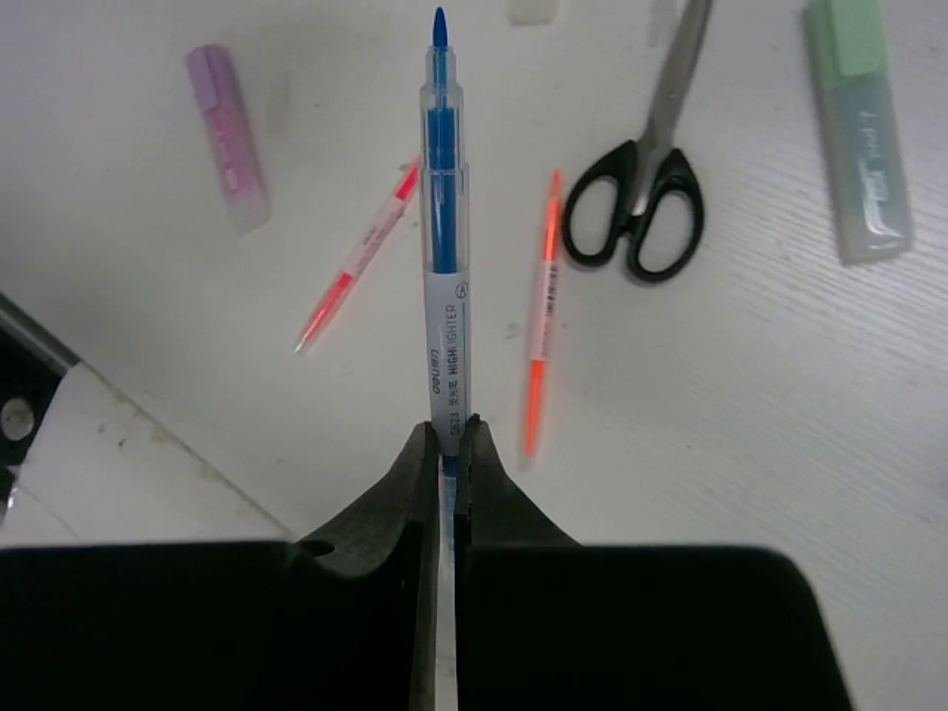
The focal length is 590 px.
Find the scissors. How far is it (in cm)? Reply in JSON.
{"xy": [646, 169], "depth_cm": 26.9}
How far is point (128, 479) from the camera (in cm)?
36.4
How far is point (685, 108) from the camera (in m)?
0.269
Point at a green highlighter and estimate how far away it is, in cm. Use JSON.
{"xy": [848, 43], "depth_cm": 23.4}
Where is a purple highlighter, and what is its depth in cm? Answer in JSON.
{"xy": [209, 62], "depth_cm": 34.8}
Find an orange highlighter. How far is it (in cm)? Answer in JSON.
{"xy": [544, 304], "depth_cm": 28.5}
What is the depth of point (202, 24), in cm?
36.4
